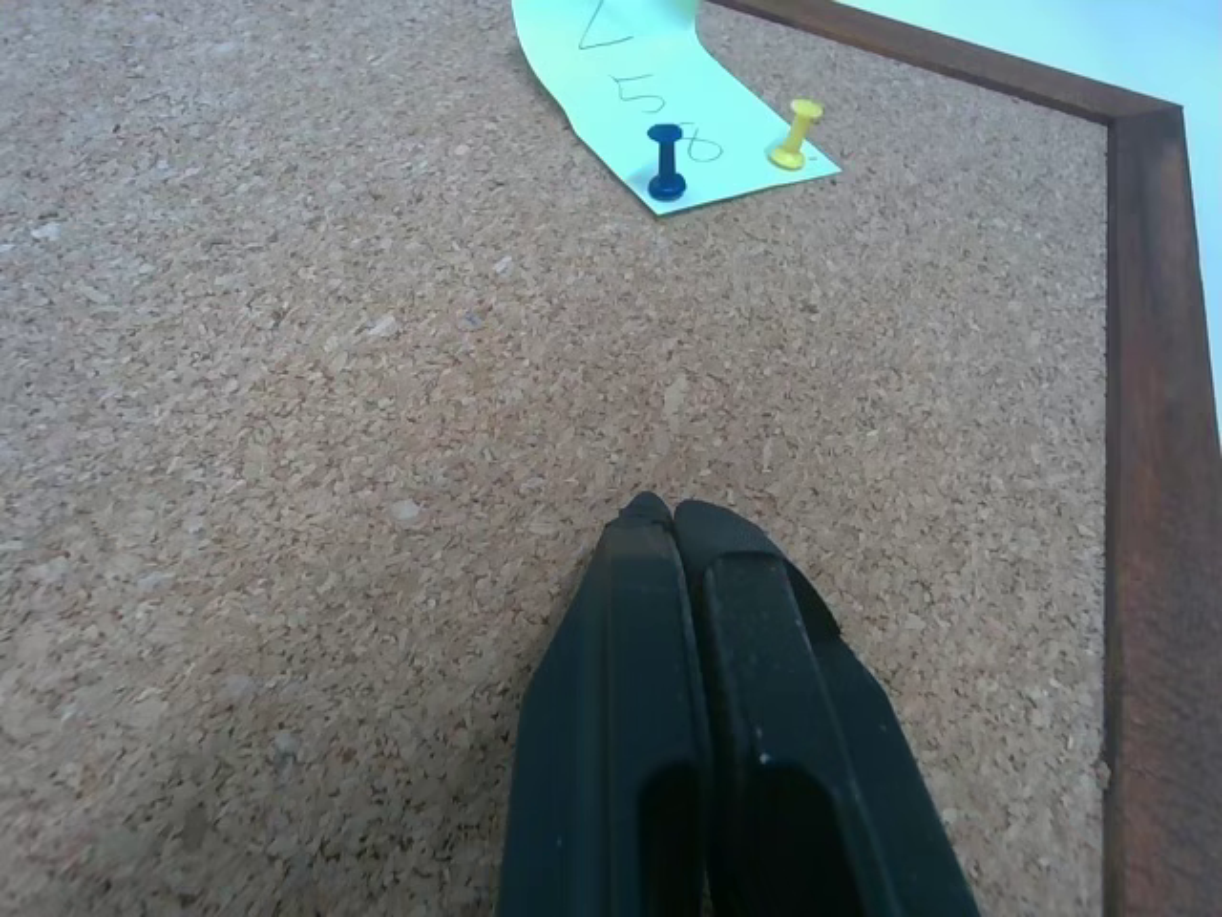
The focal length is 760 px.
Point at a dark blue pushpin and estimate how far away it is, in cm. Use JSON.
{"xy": [669, 186], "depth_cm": 14.9}
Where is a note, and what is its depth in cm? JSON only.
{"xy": [625, 65], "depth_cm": 18.0}
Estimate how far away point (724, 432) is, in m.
0.119
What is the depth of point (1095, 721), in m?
0.098
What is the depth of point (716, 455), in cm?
11.6
